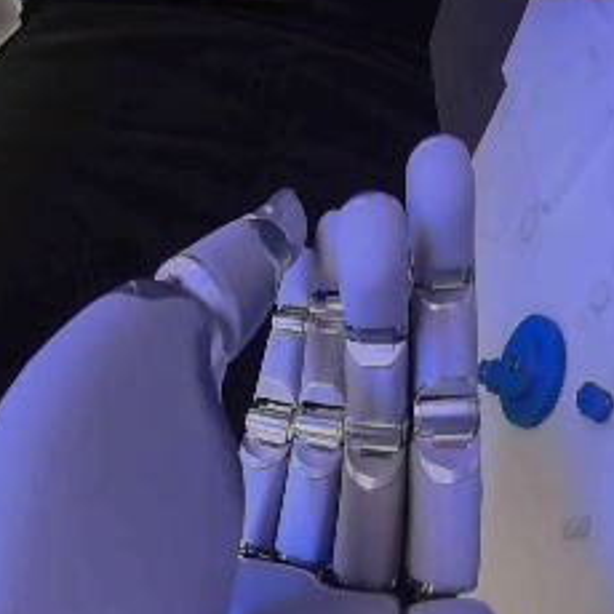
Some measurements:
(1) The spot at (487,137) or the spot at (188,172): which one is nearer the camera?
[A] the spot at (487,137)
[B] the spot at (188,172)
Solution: A
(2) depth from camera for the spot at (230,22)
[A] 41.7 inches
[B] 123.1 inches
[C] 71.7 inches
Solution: A
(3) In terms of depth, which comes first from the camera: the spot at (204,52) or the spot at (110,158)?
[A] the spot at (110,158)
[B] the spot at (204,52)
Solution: A
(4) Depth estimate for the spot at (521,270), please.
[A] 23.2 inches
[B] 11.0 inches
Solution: B
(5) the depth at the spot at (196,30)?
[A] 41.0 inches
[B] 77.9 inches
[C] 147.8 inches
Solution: A
